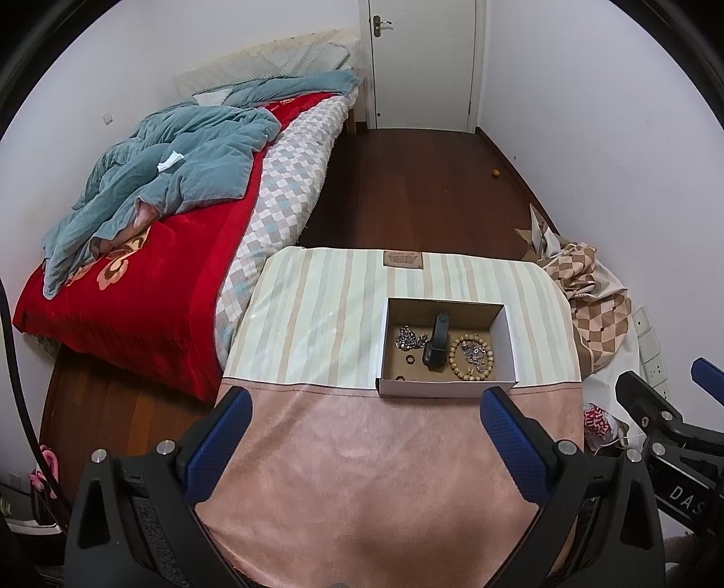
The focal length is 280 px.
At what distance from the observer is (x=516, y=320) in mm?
435

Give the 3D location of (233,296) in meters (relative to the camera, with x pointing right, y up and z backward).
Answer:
(-0.236, 0.019, -0.462)

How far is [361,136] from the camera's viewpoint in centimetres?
194.9

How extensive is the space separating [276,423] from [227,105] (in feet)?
6.962

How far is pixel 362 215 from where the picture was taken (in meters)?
1.330

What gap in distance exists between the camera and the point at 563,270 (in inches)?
26.96

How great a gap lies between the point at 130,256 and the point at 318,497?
2.369 feet

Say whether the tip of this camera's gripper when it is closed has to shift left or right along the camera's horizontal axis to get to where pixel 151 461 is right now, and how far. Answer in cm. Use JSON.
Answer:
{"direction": "left", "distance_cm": 6.4}

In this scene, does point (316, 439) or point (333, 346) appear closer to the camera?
point (316, 439)

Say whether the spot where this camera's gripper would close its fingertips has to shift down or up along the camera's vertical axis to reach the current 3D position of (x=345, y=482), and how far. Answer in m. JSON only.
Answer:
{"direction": "down", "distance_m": 0.197}

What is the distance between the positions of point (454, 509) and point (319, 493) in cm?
18.0

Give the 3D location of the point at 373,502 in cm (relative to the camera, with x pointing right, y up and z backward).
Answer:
(1.3, -25.3, -29.6)

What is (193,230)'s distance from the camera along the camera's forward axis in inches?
21.32

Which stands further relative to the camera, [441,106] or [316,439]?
[441,106]

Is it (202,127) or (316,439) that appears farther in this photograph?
(202,127)

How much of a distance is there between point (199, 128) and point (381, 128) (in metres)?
1.736

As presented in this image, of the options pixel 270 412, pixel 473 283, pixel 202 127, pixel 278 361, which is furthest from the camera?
pixel 202 127

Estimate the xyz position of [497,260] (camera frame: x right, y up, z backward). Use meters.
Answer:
(0.270, 0.095, -0.510)

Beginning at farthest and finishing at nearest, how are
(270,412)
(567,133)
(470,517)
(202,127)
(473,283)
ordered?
(567,133) → (202,127) → (473,283) → (270,412) → (470,517)

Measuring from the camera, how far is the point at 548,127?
97.0 centimetres

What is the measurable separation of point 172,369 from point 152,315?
6.02 inches

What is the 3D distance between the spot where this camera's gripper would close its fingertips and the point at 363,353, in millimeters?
290

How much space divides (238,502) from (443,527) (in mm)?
283

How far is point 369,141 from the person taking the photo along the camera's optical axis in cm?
187.3

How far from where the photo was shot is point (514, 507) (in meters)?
0.267

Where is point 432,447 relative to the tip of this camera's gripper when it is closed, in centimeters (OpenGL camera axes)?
(9.3, -15.4, -20.3)

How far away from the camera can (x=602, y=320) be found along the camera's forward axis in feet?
2.112
